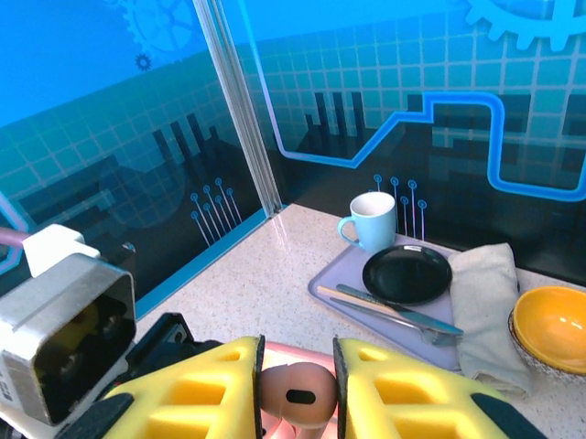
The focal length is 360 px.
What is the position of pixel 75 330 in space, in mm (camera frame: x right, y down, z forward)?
(-69, 34, 112)

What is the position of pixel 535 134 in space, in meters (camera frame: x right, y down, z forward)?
(0.330, -0.121, 0.486)

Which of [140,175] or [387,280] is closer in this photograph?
[387,280]

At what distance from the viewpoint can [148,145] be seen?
2.401 feet

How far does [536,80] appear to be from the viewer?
1.486ft

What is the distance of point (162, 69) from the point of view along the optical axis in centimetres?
71.6

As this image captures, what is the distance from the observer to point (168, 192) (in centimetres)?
78.5

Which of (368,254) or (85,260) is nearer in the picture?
(85,260)

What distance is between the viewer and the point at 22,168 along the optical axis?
1.933ft

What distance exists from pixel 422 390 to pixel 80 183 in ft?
2.393

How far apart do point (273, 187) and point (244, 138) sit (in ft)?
0.513

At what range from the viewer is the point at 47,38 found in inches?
22.63

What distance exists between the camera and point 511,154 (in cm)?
52.1

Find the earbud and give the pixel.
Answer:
(295, 393)

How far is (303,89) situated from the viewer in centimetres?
72.2

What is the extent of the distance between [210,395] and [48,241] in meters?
0.114

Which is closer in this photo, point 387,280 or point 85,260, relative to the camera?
point 85,260

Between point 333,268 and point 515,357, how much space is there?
335 millimetres

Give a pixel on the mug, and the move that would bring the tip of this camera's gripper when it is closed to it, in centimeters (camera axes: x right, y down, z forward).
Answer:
(374, 219), offset (14.3, -4.0, 55.5)
